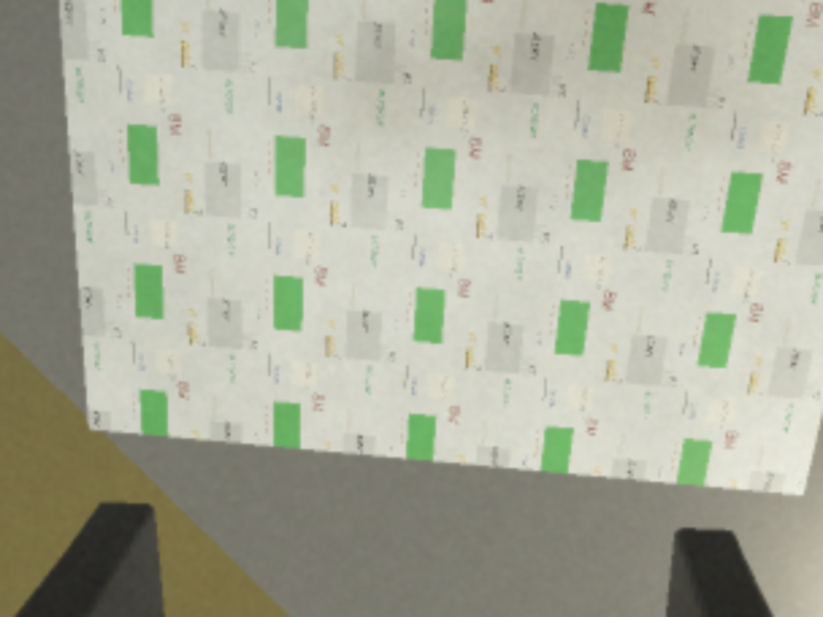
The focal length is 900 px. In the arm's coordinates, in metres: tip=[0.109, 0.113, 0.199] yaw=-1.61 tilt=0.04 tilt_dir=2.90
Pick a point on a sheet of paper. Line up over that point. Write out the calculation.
Sheet of paper: at (469, 188)
Going straight down, the gripper lands at: (460, 207)
Error right in the image ≈ 0.004 m
Error up in the image ≈ 0.007 m
Image right, in the arm's axes = (cos(yaw), sin(yaw)) = (cos(-1.61), sin(-1.61)) = (-0.039, -0.999)
Image up, in the arm's axes = (-sin(yaw), cos(yaw)) = (0.999, -0.039)
Move = error right · image right + error up · image up = 0.004 · (-0.039, -0.999) + 0.007 · (0.999, -0.039) = (0.007, -0.004) m
New position = tip + move = (0.109, 0.113) + (0.007, -0.004) = (0.116, 0.109) m
Distance to move = √(0.007² + (-0.004)²) = 0.008 m
Lined up before the move (within 0.02 m)? 0.008 < 0.02, so yes
